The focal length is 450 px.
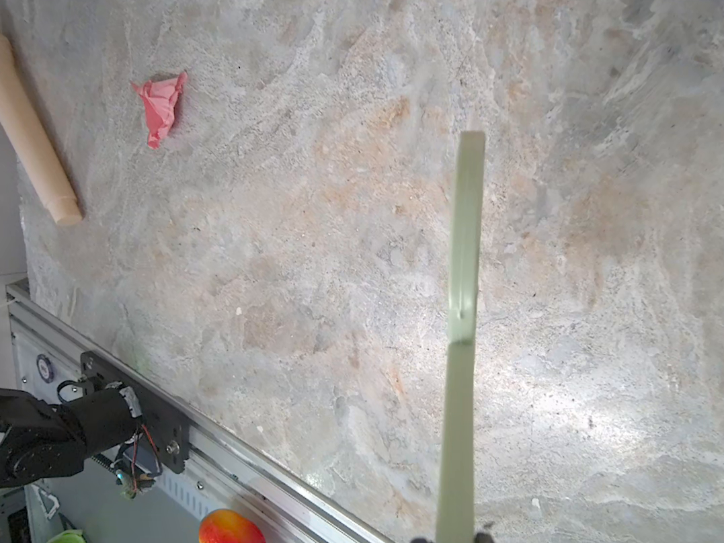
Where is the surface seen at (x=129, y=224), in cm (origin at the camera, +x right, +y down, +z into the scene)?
(-24.0, -4.4, 53.8)

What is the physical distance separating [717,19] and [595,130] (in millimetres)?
69

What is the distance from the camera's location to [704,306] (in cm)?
21.3

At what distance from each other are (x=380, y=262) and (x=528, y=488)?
0.185 m

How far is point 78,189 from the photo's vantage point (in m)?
0.588

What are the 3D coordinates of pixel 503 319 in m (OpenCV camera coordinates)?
(0.094, 0.031, 0.286)

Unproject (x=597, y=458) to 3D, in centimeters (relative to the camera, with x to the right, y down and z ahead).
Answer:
(14.9, 11.1, 25.8)

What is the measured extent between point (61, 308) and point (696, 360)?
72.4cm

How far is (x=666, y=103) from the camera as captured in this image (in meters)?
0.215

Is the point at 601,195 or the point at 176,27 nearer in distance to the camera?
the point at 601,195

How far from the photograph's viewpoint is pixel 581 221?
248 mm

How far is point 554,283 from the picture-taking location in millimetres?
262

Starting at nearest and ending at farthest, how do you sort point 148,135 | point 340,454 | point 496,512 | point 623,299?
point 623,299
point 496,512
point 340,454
point 148,135

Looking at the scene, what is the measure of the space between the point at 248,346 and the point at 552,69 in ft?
1.117

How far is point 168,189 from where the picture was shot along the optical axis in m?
0.486

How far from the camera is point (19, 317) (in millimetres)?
751

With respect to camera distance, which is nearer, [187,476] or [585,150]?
[585,150]

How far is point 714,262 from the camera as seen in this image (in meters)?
0.208

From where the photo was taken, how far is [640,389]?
23.8 centimetres

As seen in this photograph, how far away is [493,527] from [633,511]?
103mm

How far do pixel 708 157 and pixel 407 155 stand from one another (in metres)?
0.181

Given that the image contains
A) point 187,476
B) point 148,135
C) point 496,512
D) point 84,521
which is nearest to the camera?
point 496,512
